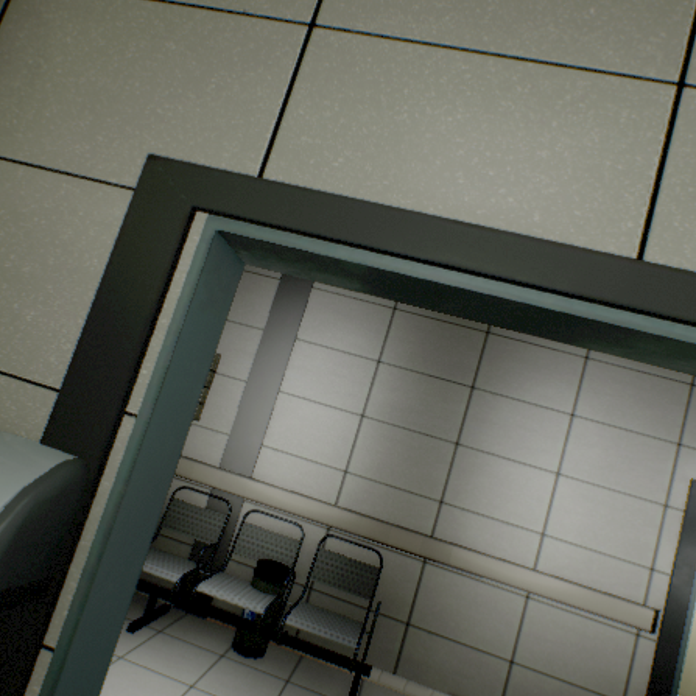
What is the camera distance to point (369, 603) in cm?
371

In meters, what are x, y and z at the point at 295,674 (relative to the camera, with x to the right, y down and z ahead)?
(-0.38, 2.36, 3.44)

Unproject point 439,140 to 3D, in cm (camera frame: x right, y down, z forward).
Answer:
(20, -44, 111)

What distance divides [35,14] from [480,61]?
113cm

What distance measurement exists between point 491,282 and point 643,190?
0.36m

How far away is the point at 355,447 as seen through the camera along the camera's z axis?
4.13 meters

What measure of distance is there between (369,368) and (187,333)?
10.5 ft

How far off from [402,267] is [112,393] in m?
0.66

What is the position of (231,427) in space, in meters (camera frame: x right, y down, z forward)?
(-1.02, 0.70, 4.32)

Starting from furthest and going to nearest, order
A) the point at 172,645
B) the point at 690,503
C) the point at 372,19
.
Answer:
1. the point at 690,503
2. the point at 172,645
3. the point at 372,19

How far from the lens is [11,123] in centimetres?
127

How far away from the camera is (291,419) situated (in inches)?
168

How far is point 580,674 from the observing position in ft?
11.6

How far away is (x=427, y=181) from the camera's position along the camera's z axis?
3.58ft

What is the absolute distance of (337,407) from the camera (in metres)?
4.24

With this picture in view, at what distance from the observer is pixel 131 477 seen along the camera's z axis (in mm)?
1036

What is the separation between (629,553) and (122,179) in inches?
163

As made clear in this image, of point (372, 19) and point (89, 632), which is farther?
point (372, 19)

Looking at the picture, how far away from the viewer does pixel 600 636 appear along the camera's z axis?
11.7 ft

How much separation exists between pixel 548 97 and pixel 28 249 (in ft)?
3.98

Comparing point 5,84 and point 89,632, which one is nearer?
point 89,632

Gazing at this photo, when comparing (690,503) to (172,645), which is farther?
(690,503)

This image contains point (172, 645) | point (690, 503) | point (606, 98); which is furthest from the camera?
point (690, 503)
